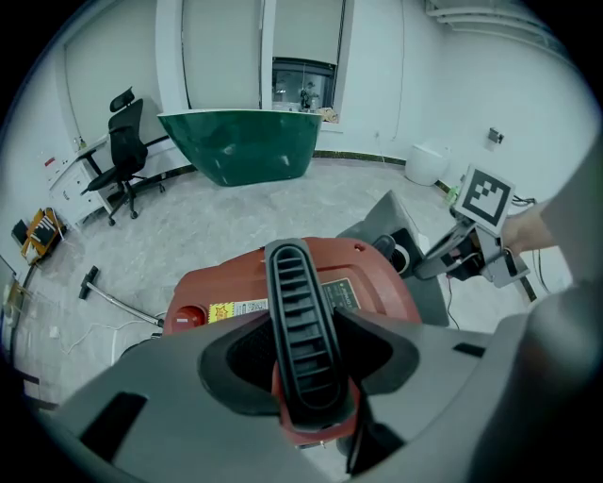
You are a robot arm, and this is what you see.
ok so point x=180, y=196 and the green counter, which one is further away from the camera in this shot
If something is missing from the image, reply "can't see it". point x=180, y=196
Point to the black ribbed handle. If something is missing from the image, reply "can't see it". x=303, y=335
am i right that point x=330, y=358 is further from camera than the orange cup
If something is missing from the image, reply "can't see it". can't see it
